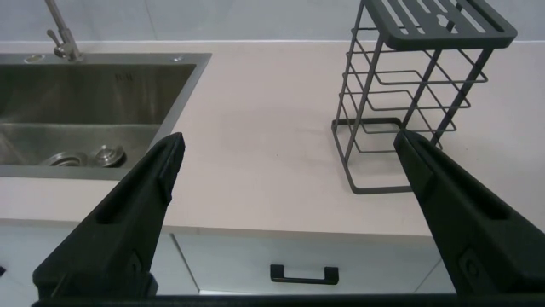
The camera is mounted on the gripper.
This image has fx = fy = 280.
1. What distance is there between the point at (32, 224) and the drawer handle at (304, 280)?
Around 14.6 inches, point to point.
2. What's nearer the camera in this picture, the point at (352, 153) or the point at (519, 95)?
Pretty sure it's the point at (352, 153).
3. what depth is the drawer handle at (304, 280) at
It's 16.5 inches away.
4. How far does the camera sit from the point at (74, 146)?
Approximately 27.5 inches.
